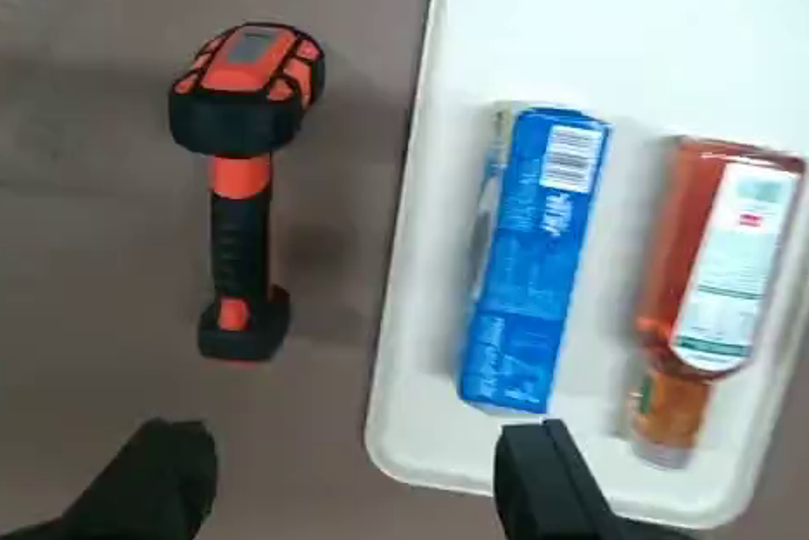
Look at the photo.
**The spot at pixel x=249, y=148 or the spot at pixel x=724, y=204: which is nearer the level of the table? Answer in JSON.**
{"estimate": "spot at pixel x=724, y=204"}

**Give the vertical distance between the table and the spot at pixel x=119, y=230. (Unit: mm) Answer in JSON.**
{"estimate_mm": 0}

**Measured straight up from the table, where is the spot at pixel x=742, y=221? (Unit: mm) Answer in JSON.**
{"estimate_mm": 61}

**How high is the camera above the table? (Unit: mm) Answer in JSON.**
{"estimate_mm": 424}

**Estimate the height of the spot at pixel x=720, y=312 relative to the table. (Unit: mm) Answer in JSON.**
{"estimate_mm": 62}

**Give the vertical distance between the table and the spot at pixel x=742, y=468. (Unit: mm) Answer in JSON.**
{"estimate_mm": 0}

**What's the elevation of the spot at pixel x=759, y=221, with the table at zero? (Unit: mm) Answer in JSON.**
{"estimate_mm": 61}

